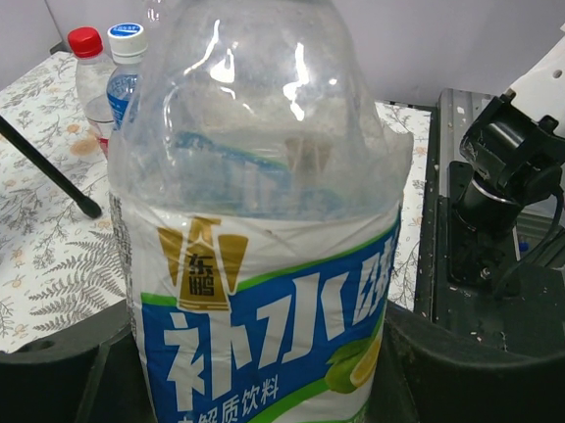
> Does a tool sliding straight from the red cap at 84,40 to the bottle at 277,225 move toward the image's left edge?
no
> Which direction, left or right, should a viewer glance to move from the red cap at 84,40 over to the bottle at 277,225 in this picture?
right
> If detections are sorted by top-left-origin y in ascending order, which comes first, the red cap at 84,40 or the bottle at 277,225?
the red cap
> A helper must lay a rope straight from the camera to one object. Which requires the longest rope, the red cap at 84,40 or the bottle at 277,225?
the red cap
